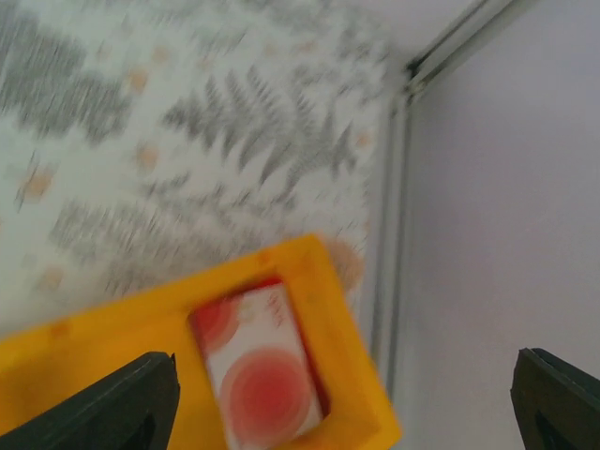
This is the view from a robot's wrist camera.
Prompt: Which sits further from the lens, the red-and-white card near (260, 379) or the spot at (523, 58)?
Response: the spot at (523, 58)

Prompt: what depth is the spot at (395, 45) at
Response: about 0.430m

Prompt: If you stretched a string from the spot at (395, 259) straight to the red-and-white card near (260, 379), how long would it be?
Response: about 0.182m

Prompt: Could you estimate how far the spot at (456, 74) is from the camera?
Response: about 0.404m

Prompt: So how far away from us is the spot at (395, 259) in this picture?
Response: about 0.364m

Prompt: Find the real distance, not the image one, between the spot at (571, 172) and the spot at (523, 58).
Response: about 0.126m

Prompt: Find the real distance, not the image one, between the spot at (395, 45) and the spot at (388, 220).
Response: about 0.204m

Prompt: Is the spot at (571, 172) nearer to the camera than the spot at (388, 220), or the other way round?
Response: the spot at (571, 172)

